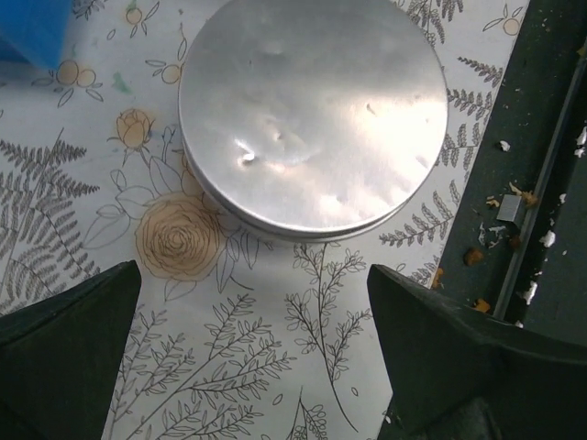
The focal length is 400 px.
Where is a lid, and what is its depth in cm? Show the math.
Location: (313, 115)
Opposite edges: (180, 118), (447, 118)
Apparent size = 447 - 180 = 267 px
True size ≈ 8.0 cm
Depth = focal length · true size / apparent size = 400 · 8.0 / 267 = 12.0 cm
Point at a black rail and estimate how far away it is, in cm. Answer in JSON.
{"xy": [571, 183], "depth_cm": 17.9}
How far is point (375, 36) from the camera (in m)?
0.120
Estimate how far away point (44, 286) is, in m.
0.179
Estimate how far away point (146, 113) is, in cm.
18.8
